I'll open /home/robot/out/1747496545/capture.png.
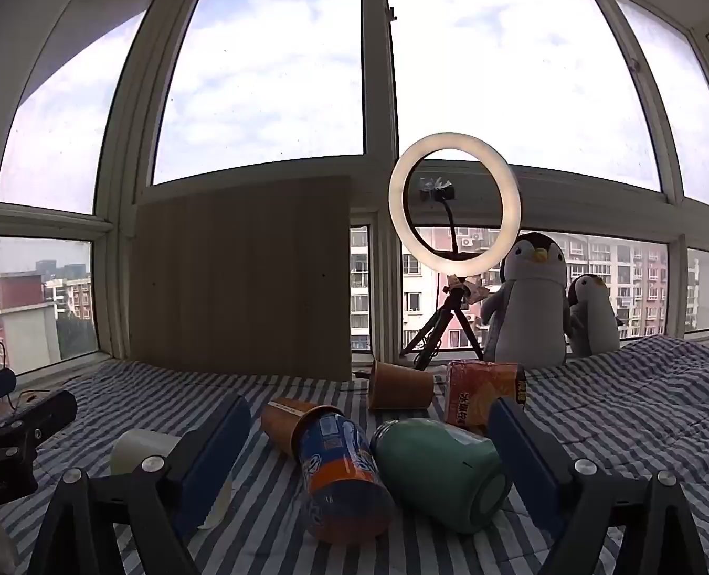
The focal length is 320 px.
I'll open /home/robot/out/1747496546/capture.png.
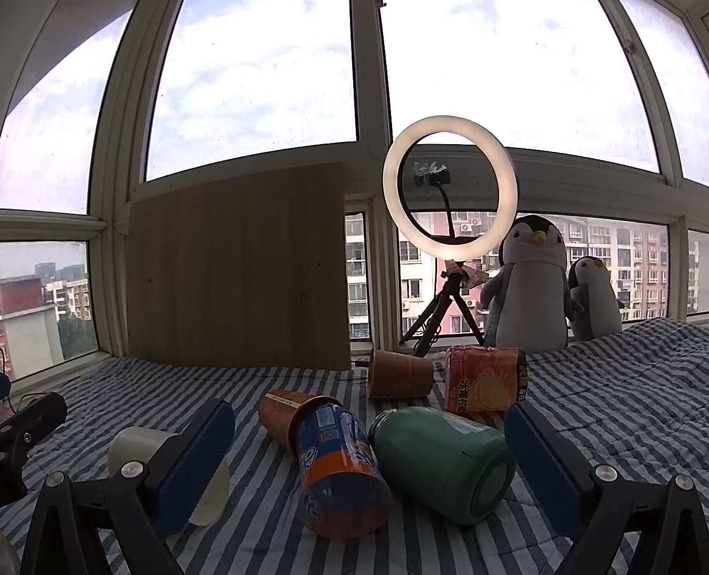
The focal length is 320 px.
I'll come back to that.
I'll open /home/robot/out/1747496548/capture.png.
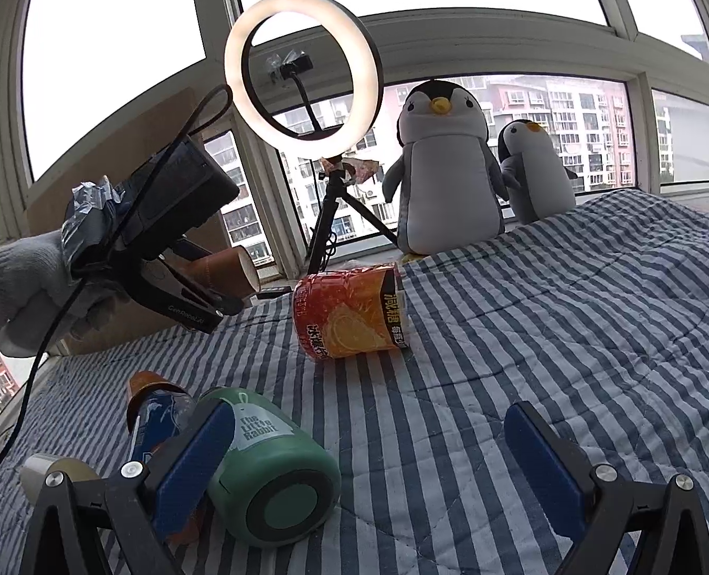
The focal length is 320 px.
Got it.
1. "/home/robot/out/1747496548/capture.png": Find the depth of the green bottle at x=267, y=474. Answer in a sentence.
It's roughly 13.5 centimeters from the lens.
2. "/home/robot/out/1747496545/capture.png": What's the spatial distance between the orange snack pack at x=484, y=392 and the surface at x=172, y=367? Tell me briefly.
About 63.3 centimeters.
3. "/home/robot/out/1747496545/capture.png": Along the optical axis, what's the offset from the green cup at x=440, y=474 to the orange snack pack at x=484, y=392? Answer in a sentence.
It's 14.4 centimeters farther away.
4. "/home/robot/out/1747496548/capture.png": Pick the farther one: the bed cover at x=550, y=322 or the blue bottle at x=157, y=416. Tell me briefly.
The bed cover, by depth.
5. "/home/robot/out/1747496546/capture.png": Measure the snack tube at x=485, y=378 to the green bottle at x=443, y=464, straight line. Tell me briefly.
roughly 17.2 centimeters
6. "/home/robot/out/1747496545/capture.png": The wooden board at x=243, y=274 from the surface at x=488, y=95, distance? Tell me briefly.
Just about 73.3 centimeters.
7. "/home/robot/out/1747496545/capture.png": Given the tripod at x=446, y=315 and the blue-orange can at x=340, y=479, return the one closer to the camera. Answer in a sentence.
The nearer one is the blue-orange can.
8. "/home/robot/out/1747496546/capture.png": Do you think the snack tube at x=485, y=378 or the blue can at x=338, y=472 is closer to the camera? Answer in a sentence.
That would be the blue can.
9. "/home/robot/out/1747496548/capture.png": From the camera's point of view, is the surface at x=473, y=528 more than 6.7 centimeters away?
yes
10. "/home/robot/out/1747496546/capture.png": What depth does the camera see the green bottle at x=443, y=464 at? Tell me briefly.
18.8 centimeters.
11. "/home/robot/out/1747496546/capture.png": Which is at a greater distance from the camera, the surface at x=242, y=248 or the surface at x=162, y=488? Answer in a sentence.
It would be the surface at x=242, y=248.
